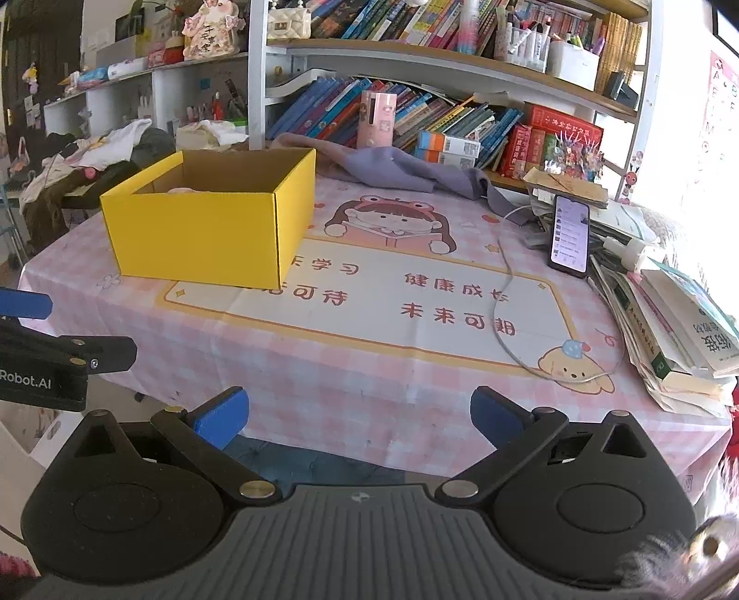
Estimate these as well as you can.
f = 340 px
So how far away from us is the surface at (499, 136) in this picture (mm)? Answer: 731 mm
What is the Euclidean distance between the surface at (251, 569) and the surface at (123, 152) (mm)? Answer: 1031 mm
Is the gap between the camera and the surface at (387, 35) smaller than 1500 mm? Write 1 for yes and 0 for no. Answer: 1
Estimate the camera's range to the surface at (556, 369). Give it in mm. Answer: 325 mm
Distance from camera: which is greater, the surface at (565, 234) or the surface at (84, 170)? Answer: the surface at (84, 170)
